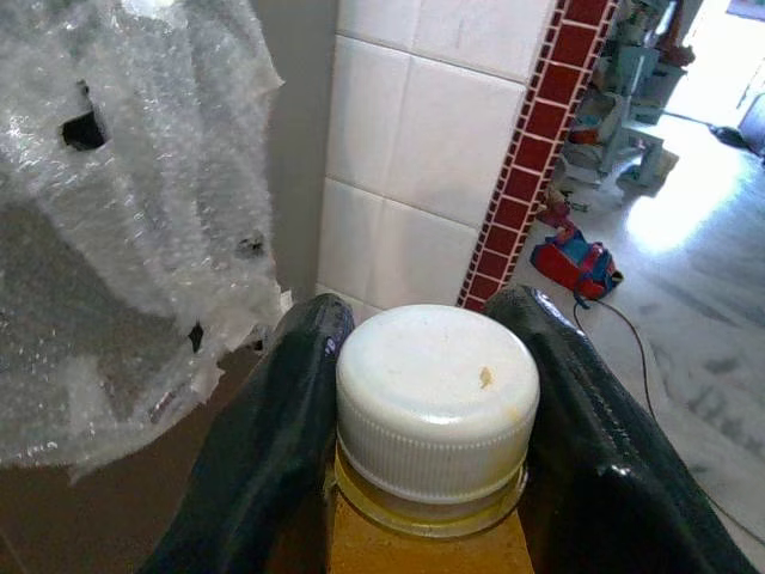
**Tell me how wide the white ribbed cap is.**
Approximately 0.026 m.

